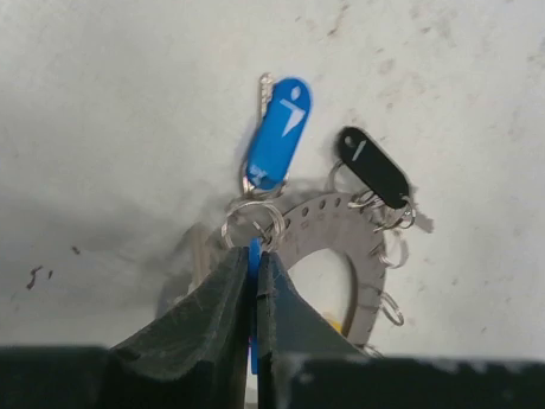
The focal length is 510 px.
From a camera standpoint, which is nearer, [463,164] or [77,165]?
[77,165]

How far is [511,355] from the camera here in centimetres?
44.3

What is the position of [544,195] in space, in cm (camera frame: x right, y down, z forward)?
(20.8, -0.7, 39.0)

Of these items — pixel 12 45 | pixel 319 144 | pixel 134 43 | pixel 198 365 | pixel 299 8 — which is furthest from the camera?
pixel 319 144

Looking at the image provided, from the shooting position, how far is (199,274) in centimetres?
20.9

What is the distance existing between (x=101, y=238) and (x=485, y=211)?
0.26 metres

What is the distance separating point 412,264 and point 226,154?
15.6 cm

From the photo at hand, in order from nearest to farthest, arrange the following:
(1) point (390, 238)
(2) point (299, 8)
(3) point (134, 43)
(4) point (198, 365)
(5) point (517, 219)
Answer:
1. (4) point (198, 365)
2. (3) point (134, 43)
3. (2) point (299, 8)
4. (1) point (390, 238)
5. (5) point (517, 219)

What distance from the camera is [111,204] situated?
0.18 m

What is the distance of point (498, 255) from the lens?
37.3cm

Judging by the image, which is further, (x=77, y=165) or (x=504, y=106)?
(x=504, y=106)

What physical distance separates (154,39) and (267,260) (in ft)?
0.30

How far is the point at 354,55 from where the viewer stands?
0.23 m

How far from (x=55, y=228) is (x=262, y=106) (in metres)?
0.09

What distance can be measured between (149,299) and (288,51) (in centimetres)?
11.5

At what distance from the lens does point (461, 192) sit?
12.56 inches

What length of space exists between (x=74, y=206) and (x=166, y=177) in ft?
0.12

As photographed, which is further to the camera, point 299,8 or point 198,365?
point 299,8

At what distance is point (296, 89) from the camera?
21.2 cm

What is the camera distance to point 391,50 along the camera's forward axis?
24.6 centimetres

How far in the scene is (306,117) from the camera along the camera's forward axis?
0.718ft

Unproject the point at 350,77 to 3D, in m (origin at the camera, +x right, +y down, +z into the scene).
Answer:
(0.036, -0.058, 0.234)

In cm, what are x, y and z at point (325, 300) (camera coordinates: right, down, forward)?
(2.8, 5.0, 26.9)
